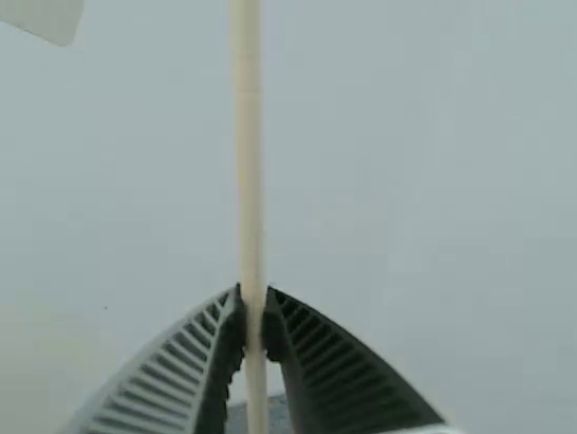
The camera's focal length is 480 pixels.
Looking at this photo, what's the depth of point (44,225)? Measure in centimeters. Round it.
36
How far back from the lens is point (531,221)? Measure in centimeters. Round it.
57
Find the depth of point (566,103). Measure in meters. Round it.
0.53
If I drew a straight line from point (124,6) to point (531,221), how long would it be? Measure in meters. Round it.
0.49
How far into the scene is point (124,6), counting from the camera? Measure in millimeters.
353
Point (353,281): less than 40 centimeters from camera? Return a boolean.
False
